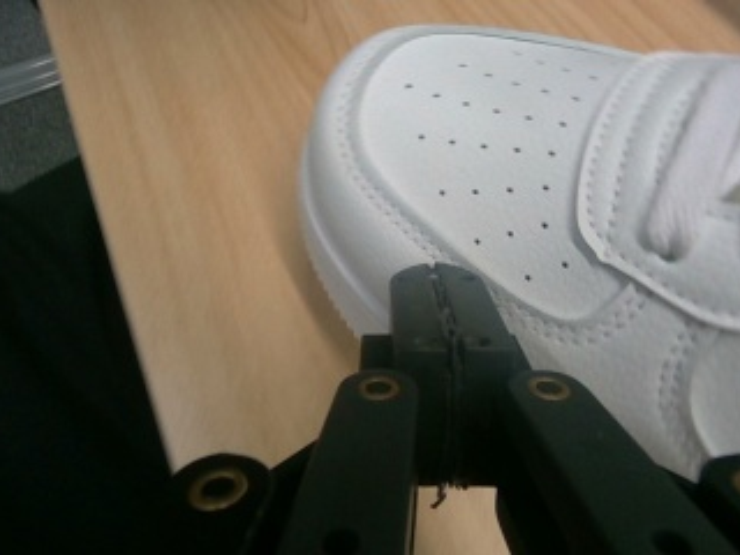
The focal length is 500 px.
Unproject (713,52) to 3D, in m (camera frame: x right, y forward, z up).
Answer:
(0.138, 0.194, 0.090)

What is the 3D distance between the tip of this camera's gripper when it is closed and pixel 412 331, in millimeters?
28

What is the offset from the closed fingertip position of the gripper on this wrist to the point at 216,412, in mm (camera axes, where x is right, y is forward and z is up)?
(-58, 36, -33)

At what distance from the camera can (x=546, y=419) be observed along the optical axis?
6.3 cm

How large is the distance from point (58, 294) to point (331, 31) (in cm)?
17.2

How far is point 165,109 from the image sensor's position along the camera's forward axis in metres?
0.198

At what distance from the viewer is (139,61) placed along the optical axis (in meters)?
0.209

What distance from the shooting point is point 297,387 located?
0.491 ft

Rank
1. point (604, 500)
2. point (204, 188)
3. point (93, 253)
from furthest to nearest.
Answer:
point (93, 253), point (204, 188), point (604, 500)

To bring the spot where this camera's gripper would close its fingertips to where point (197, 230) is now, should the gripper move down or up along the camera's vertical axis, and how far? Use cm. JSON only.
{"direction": "up", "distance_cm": 2.3}

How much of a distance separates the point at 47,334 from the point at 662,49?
291 mm

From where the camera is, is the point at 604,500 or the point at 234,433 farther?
the point at 234,433

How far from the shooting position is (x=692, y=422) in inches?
3.77

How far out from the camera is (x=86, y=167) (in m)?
0.189

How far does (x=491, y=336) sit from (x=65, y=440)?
8.21 inches

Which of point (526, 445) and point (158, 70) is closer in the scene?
point (526, 445)

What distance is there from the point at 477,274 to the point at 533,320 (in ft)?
0.059

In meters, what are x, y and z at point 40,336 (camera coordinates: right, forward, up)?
(-0.148, 0.231, -0.027)

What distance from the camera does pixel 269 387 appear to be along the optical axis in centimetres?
15.0

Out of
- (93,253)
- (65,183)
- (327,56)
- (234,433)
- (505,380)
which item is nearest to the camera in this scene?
(505,380)

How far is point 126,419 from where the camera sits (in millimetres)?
223

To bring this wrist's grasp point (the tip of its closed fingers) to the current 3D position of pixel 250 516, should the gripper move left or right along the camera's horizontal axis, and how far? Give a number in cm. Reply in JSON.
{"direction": "left", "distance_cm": 2.6}

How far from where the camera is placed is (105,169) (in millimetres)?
188

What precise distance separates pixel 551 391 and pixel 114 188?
0.558ft

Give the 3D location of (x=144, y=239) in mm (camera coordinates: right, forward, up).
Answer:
(-77, 174, 13)

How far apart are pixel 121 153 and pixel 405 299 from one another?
0.473 ft

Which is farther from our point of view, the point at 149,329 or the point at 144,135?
the point at 144,135
